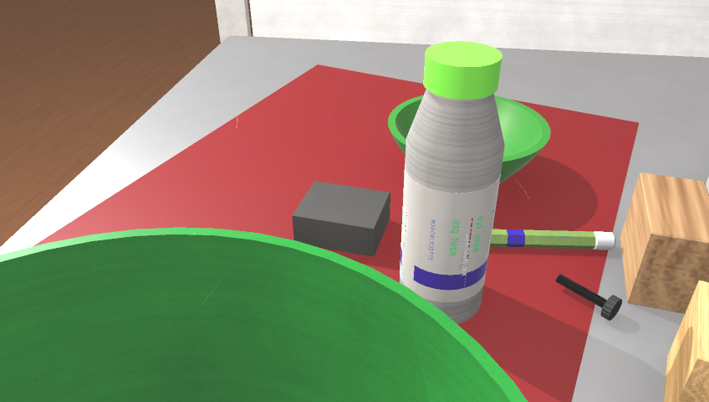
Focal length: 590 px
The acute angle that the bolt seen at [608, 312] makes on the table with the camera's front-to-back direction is 41°.
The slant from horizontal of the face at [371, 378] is 85°.
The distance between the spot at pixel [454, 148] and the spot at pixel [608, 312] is 0.120 metres.
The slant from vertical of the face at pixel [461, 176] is 0°.
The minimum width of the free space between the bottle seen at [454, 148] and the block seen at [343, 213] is 0.024 metres.
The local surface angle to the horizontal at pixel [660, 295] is 90°.
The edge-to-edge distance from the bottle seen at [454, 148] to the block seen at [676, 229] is 0.073 metres.
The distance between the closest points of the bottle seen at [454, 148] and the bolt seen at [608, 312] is 0.039 metres.
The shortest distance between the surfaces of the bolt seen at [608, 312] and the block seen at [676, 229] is 0.010 metres.
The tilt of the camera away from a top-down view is 57°.
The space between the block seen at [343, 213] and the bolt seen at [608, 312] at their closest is 0.097 metres.
